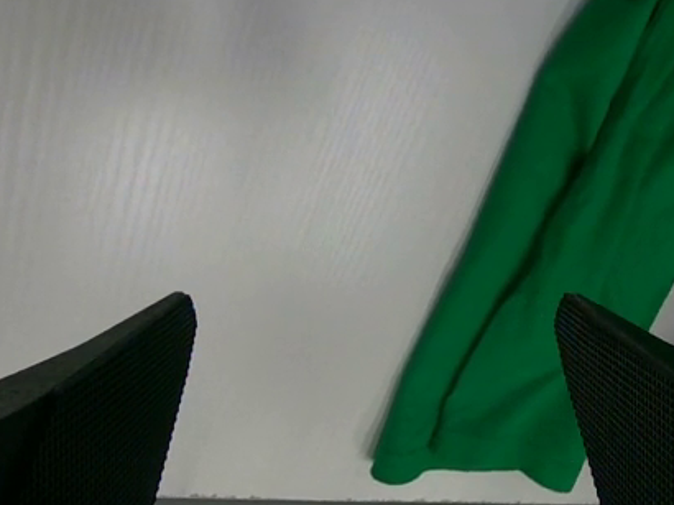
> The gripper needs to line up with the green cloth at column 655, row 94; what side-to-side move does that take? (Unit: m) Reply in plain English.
The side-to-side move that centers the gripper on the green cloth is 0.136 m right.
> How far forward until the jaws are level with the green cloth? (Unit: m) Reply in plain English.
The forward offset of the green cloth from the gripper's fingertips along the gripper's axis is 0.169 m.
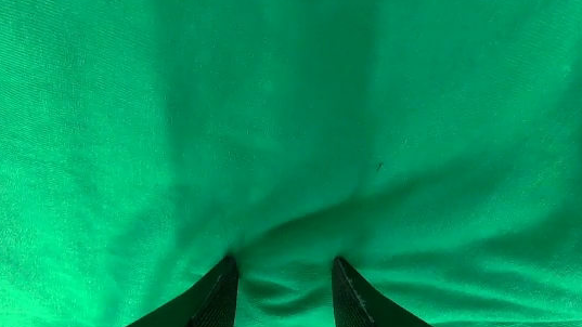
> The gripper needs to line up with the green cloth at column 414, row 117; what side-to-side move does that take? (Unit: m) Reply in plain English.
The side-to-side move that centers the gripper on the green cloth is 0.036 m right.
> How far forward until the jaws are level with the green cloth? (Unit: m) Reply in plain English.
The forward offset of the green cloth from the gripper's fingertips along the gripper's axis is 0.010 m.
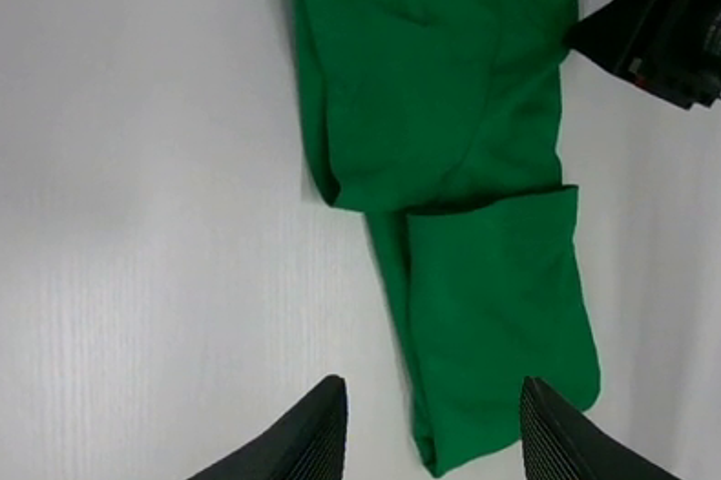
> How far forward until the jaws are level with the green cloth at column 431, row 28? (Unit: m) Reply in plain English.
The forward offset of the green cloth from the gripper's fingertips along the gripper's axis is 0.340 m.
